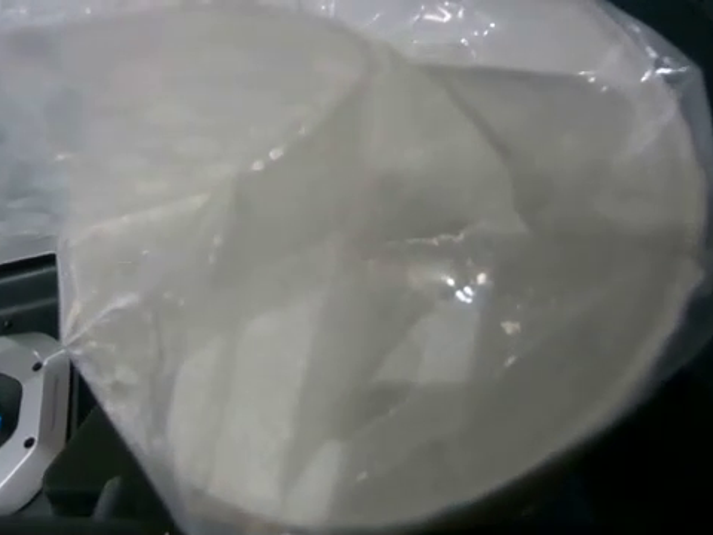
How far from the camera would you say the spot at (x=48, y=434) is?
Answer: I'd say 338 millimeters.
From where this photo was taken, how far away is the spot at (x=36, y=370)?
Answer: The camera is 359 millimeters from the spot at (x=36, y=370).
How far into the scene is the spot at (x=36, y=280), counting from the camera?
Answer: Estimated at 404 millimeters.
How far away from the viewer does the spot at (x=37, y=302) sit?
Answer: Looks like 402 millimeters.
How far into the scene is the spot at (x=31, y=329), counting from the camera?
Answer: Depth: 393 millimeters.
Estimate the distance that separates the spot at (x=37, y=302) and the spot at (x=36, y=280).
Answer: Roughly 19 millimeters in a straight line.
